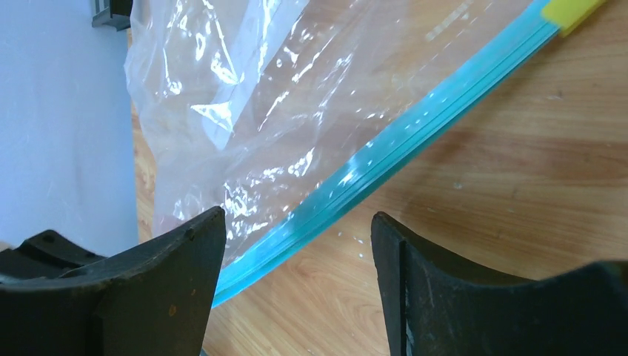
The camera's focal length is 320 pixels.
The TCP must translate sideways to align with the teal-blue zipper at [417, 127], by 49mm to the right.
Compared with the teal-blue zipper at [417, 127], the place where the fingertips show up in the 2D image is lower.
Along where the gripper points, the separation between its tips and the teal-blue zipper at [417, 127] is 15mm.
